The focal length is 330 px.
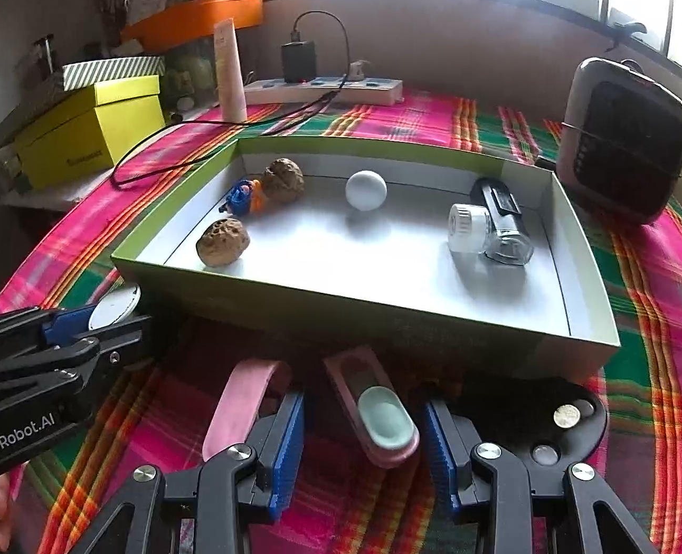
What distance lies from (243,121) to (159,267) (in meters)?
0.324

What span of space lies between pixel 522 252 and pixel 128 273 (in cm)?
21.4

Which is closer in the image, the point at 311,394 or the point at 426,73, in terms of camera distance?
the point at 311,394

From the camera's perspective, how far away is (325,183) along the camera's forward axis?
236mm

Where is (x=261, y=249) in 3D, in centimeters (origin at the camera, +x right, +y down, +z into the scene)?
(-4.7, -1.7, 18.9)

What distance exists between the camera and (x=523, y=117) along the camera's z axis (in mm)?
393

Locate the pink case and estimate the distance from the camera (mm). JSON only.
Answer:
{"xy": [381, 424], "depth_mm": 93}

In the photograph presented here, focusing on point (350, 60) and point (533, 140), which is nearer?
point (533, 140)

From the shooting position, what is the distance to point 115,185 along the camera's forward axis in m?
0.300

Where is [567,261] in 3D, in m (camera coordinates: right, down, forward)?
(0.126, -0.012, 0.150)

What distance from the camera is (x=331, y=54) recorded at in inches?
20.74

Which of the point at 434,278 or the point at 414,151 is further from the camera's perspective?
the point at 414,151

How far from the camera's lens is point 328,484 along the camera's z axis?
100 mm

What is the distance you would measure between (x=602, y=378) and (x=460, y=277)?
94 mm

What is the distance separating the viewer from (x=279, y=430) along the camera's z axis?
8.6 centimetres

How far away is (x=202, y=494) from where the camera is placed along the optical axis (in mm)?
57

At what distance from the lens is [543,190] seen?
193 millimetres

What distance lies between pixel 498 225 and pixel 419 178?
7.9 centimetres
